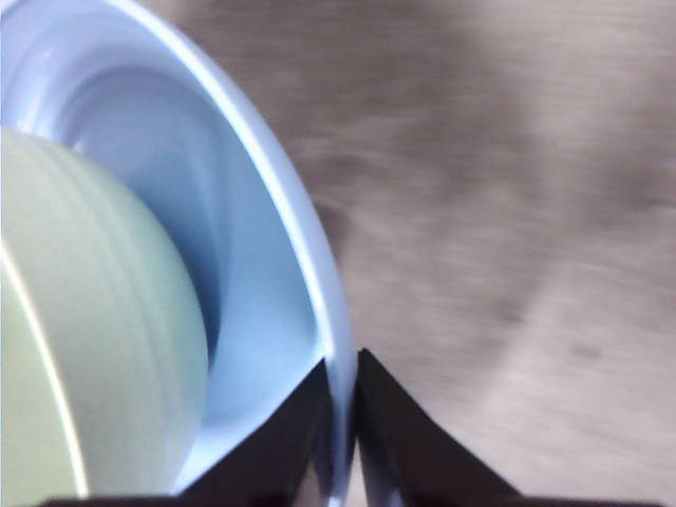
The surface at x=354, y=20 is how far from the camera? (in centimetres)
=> I'd estimate 16.7 centimetres.
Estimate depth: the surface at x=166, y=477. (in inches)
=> Roughly 4.5 inches from the viewpoint.
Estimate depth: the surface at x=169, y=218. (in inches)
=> 5.7 inches or so.
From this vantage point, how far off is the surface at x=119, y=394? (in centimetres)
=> Estimated at 9.5 centimetres.
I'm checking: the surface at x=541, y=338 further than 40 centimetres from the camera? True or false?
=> False.
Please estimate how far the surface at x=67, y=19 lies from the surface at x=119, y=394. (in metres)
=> It comes to 0.104 metres.
